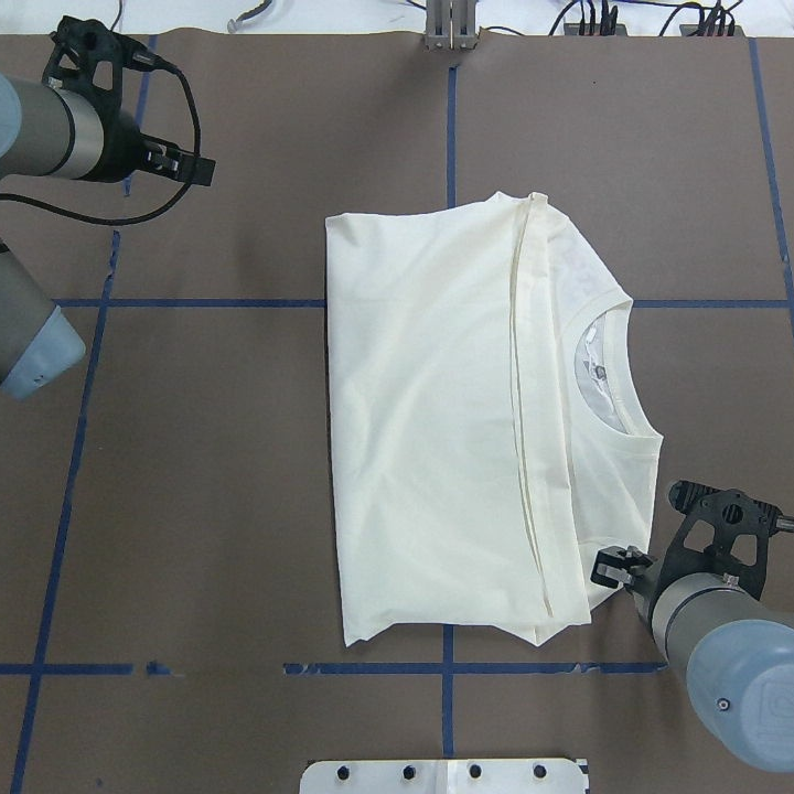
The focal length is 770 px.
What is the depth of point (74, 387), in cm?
85.7
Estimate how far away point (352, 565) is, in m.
0.77
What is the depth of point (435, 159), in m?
0.98
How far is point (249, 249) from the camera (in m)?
0.93
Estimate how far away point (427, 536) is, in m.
0.79
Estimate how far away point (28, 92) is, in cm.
58.8
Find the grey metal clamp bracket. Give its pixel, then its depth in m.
(450, 24), 0.991 m
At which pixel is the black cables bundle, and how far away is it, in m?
(714, 19), 1.123 m
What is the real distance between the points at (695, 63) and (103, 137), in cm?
74.8
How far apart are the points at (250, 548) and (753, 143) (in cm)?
78.0
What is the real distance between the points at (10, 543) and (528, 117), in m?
0.77
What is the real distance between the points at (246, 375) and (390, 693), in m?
0.37
